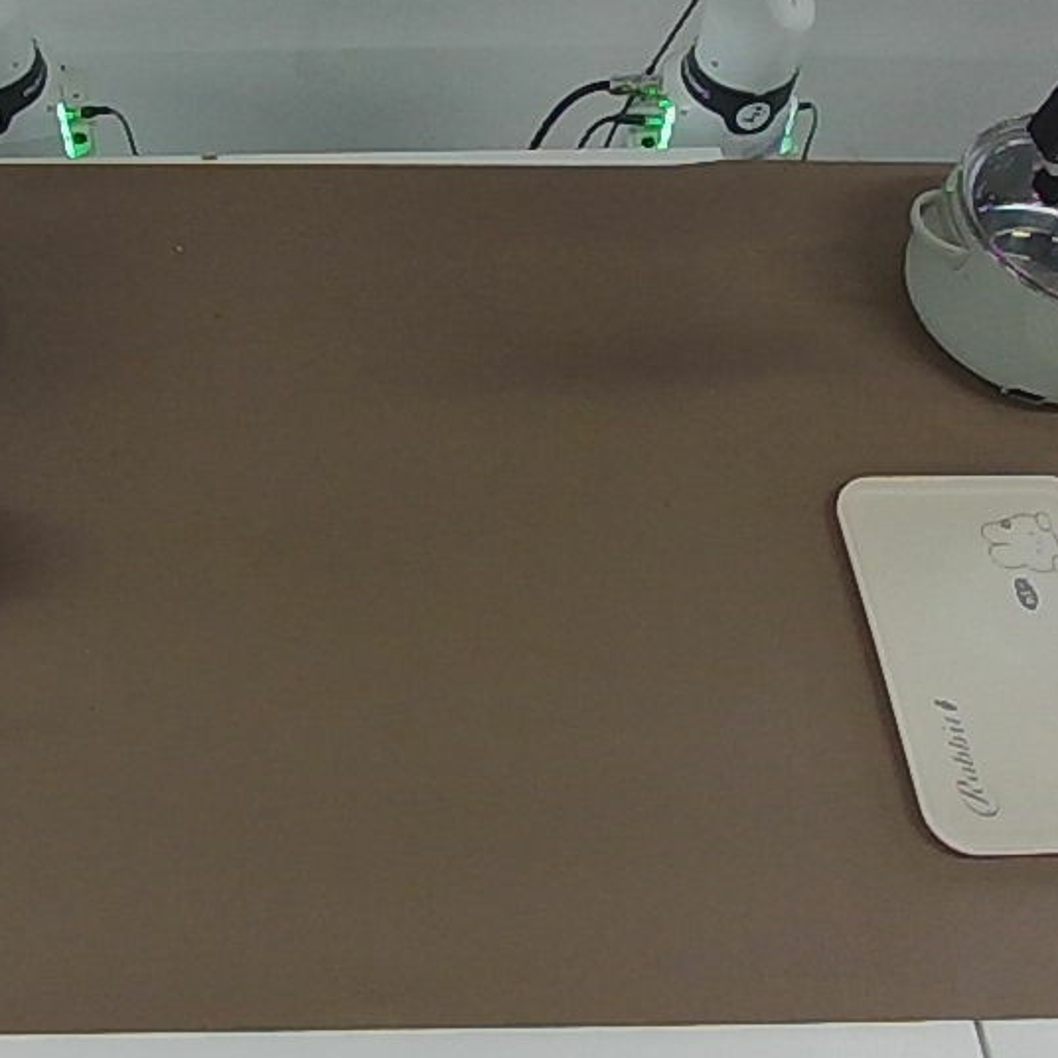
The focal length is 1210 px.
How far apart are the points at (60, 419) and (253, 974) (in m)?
0.484
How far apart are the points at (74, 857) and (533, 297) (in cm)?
63.0
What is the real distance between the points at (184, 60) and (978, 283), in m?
1.266
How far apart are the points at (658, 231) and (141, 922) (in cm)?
78.2
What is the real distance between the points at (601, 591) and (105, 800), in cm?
41.0
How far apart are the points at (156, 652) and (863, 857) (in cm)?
53.5
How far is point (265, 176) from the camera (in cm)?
123.8
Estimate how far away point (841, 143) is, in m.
2.106
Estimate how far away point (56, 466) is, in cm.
103.0
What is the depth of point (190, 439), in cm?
105.0
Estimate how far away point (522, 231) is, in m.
1.204
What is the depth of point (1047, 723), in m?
0.907
